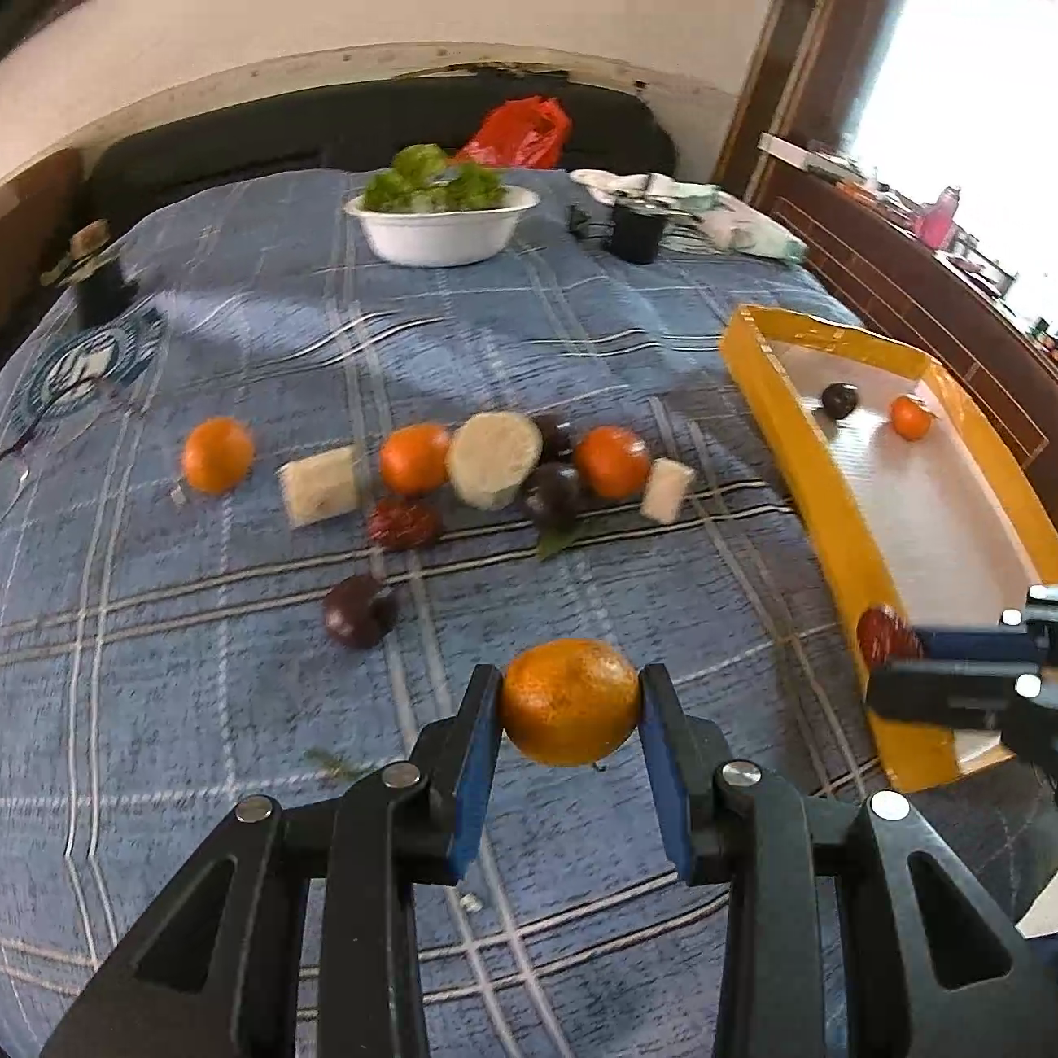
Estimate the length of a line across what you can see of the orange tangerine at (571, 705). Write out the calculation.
True size ≈ 3.0 cm
Edges: (571, 638), (571, 767)
Size in pixels = 767 - 638 = 129 px
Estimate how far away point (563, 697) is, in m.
0.10
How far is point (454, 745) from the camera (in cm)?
8.7
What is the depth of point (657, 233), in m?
0.40
